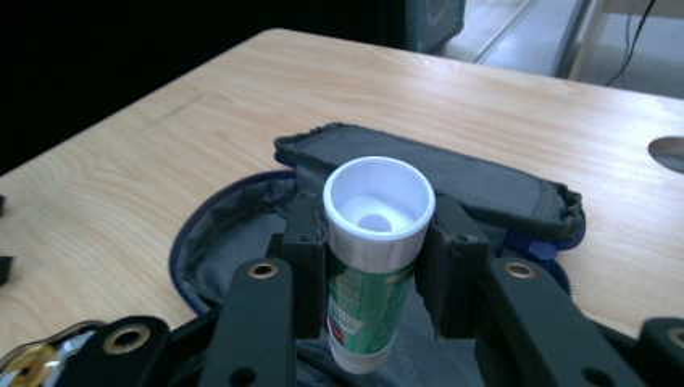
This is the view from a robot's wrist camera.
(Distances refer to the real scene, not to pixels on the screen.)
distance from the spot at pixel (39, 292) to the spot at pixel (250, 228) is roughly 165 millimeters
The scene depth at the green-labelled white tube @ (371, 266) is 83 millimeters.
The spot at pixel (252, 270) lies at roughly 70 millimeters from the camera.
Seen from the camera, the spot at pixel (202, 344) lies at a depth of 67 millimeters.
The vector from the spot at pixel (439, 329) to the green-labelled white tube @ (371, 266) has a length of 21 millimeters.
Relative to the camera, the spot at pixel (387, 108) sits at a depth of 368 millimeters.
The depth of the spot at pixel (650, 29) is 1547 millimeters.
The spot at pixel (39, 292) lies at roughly 259 millimeters from the camera.
